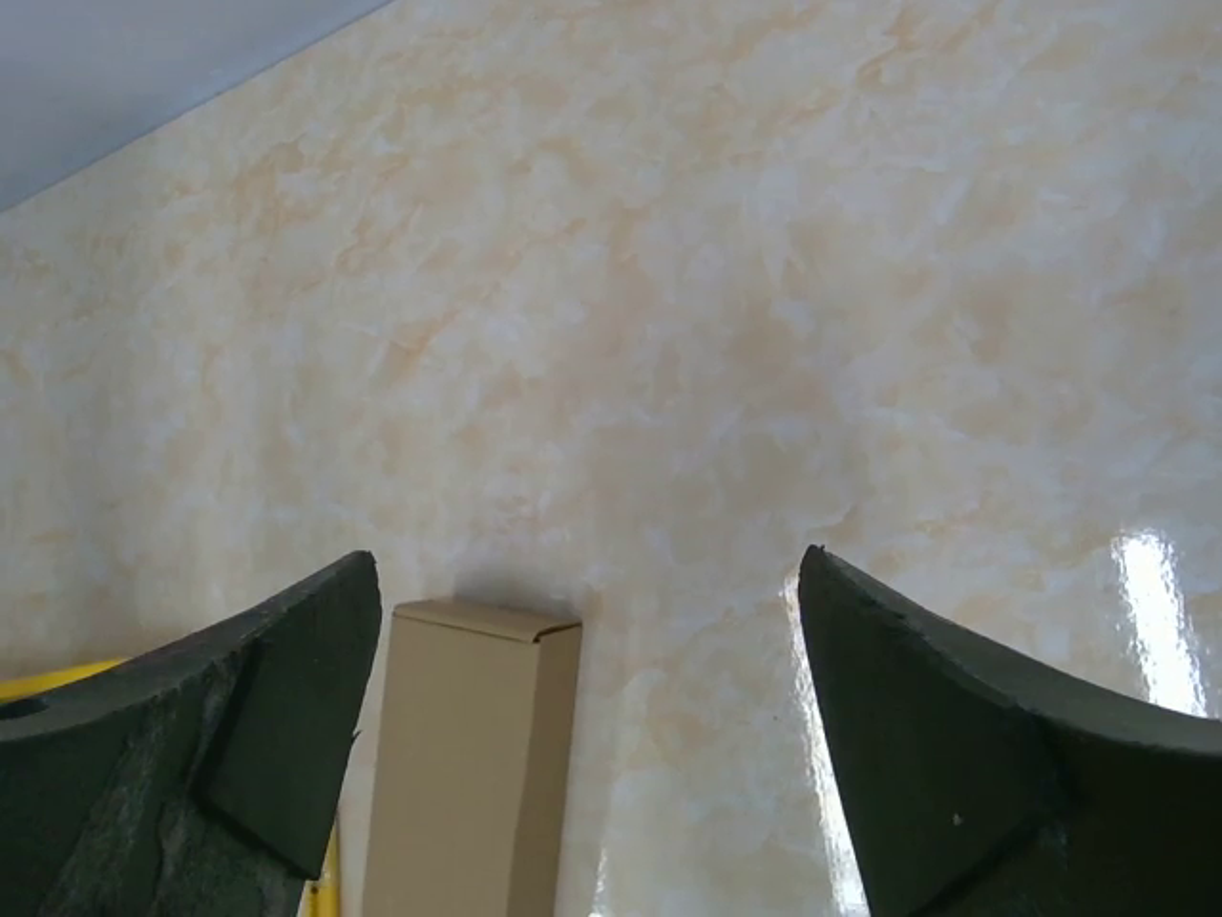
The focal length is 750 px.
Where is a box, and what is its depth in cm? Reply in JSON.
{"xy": [482, 679], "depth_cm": 37.9}
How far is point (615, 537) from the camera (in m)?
0.411
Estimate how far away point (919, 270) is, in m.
0.354
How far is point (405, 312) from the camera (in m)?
0.489
